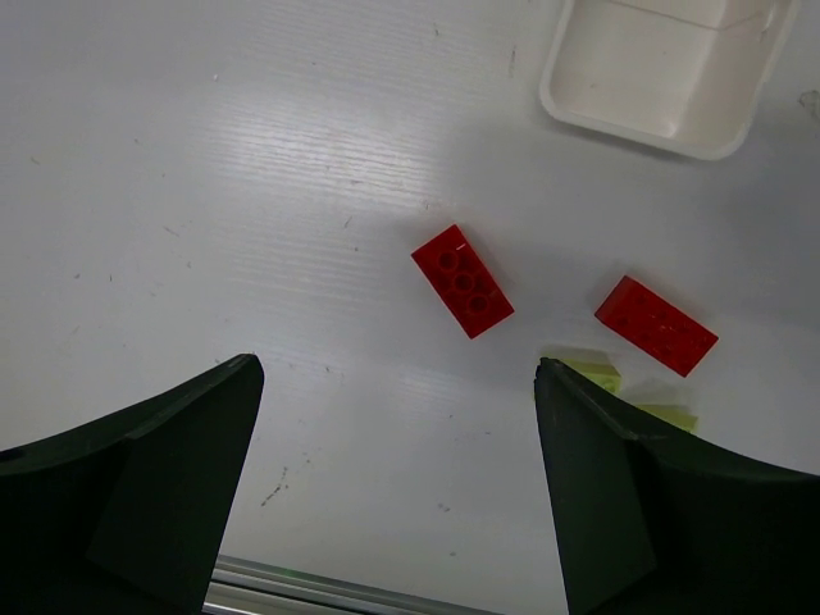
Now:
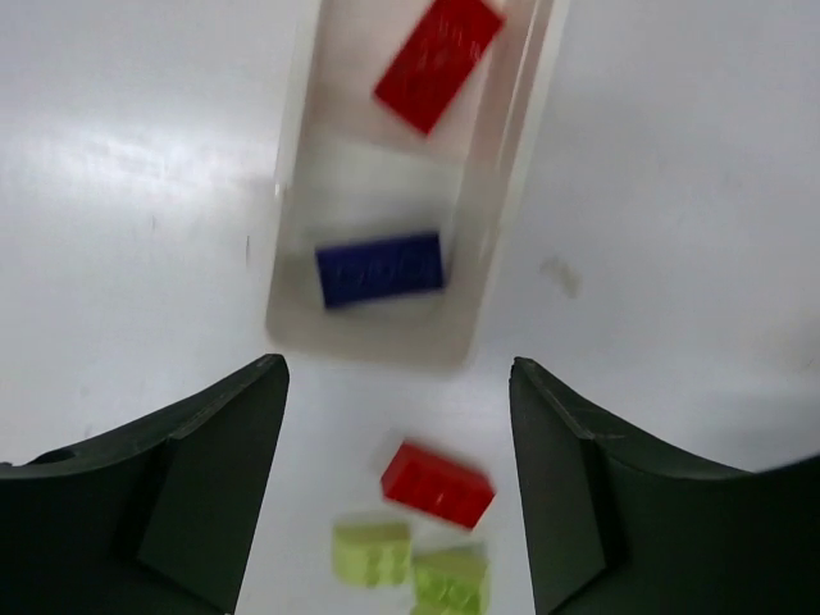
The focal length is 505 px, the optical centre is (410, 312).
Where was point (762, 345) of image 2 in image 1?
out of view
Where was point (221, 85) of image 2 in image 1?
out of view
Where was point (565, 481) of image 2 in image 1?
on the gripper
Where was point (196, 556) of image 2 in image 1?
on the gripper
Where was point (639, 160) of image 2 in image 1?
out of view
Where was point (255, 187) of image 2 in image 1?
out of view
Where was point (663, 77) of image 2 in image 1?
out of view
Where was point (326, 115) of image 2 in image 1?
out of view
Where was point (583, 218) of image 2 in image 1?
out of view
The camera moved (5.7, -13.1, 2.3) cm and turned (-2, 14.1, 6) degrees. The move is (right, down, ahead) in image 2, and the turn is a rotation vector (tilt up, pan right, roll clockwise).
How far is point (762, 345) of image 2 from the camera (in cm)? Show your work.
In image 1: out of view, so can't triangulate
Estimated depth ≈ 33.8 cm
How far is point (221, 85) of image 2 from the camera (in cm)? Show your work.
In image 1: out of view, so can't triangulate
Estimated depth ≈ 23.2 cm
